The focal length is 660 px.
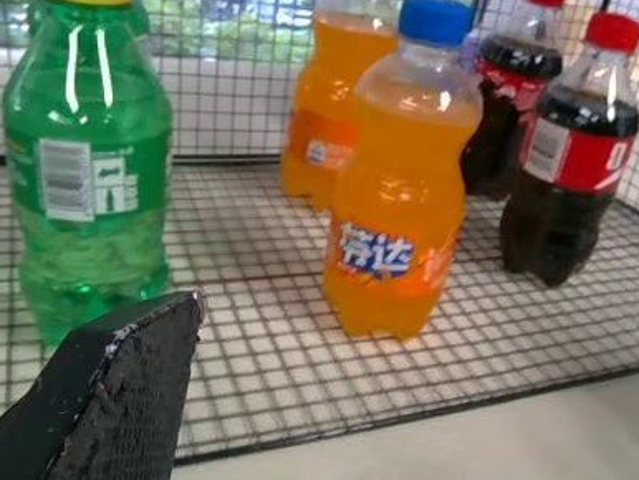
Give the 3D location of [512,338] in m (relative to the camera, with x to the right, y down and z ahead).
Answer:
(0.101, 0.052, 0.334)

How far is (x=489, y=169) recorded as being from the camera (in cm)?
45.5

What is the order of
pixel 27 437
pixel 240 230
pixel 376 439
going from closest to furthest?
pixel 27 437
pixel 376 439
pixel 240 230

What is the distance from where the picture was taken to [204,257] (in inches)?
14.23

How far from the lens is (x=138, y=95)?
0.810 feet

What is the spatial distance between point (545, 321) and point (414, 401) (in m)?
0.110

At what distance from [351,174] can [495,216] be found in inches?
7.59

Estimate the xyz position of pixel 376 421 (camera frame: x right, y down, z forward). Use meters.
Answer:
(0.024, 0.076, 0.268)

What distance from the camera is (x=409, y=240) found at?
290 mm

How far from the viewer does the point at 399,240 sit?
0.290m

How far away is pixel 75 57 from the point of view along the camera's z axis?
23.5 cm

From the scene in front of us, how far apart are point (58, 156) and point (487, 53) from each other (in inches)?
11.82

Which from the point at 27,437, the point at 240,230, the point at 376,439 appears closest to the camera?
the point at 27,437

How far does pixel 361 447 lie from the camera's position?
9.99 inches

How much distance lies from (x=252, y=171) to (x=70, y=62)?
0.741ft

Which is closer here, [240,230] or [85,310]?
[85,310]

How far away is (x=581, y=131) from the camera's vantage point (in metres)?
0.341

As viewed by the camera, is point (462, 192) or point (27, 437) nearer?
point (27, 437)

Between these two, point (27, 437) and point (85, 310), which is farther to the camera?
point (85, 310)

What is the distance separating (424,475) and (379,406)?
0.131 feet

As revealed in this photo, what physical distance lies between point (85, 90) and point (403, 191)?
13.2 centimetres

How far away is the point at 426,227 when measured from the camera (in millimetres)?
289

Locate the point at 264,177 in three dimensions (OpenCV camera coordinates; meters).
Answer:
(-0.037, -0.042, 0.452)
